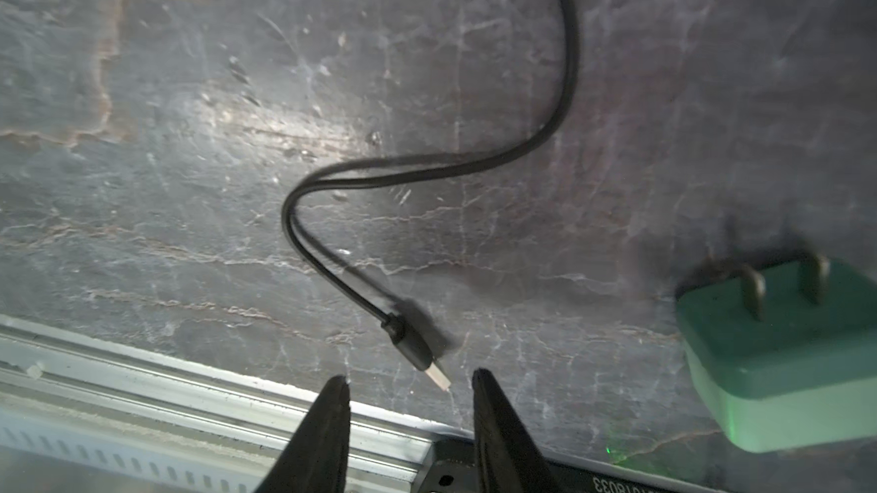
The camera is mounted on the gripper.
### Could you tell me the side and height adjustment to line the gripper up with the square mint-green adapter, in mm? Roughly is fine.
Right: 101 mm and up: 23 mm

